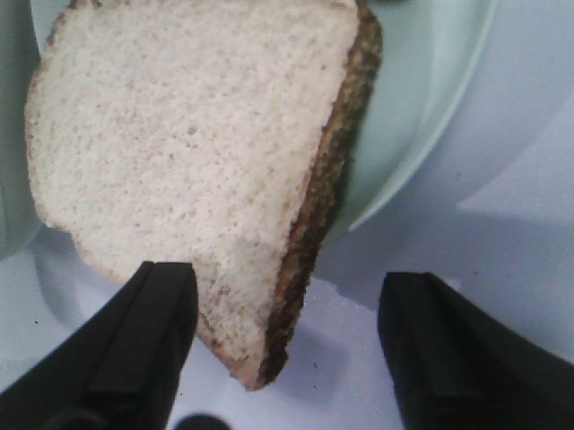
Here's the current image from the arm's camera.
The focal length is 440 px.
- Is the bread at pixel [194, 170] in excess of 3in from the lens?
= Yes.
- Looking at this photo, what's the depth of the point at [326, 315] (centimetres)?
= 15.6
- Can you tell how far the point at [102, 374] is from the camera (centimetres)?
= 7.2
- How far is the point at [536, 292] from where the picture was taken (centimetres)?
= 11.5
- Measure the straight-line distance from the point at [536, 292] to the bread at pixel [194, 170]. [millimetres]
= 102
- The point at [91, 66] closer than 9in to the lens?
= Yes.
